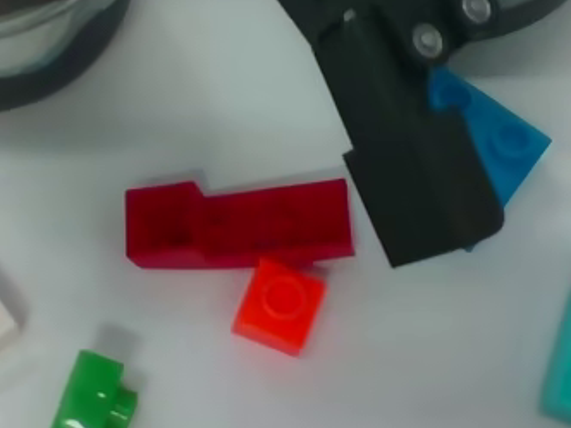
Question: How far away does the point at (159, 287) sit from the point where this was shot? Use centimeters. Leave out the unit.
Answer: 23

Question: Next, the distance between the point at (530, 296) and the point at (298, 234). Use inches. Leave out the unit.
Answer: 2

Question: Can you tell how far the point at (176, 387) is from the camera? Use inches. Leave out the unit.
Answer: 9

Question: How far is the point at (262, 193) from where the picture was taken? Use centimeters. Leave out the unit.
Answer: 22

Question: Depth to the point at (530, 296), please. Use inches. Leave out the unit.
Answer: 9

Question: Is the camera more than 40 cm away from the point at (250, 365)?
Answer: No

